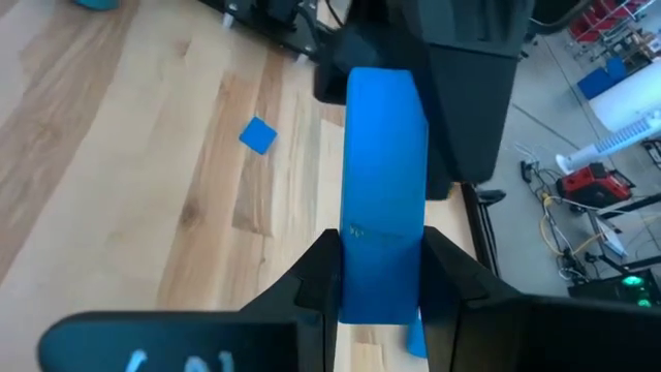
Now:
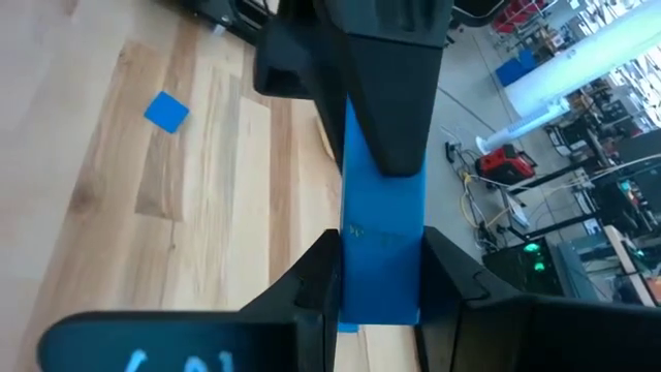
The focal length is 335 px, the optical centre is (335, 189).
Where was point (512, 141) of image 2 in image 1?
[601, 158]
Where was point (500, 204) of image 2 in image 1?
[588, 229]
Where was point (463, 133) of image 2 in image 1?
[540, 151]
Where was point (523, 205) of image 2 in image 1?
[618, 231]
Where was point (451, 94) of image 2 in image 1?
[526, 110]
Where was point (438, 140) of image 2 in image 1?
[512, 158]
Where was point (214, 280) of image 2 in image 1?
hidden
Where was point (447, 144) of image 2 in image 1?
[523, 162]
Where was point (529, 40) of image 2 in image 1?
[618, 47]
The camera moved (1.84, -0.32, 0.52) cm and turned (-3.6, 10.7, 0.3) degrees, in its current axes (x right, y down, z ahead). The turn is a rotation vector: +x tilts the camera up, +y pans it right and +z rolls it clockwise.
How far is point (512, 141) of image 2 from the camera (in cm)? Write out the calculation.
Same point in image 1: (601, 158)
Lens distortion: small
Corrected for the turn = (601, 158) rotated by (3.6, -10.7, -0.3) degrees = (513, 140)
Parallax in x = 513 - 512 = 1 px, too small to triangulate
Depth by eye ~ 392.2 cm
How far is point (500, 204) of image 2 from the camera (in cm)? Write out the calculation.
Same point in image 1: (588, 229)
Lens distortion: small
Corrected for the turn = (588, 229) rotated by (3.6, -10.7, -0.3) degrees = (500, 204)
Parallax in x = 500 - 500 = 0 px, too small to triangulate
Depth by eye ~ 354.5 cm
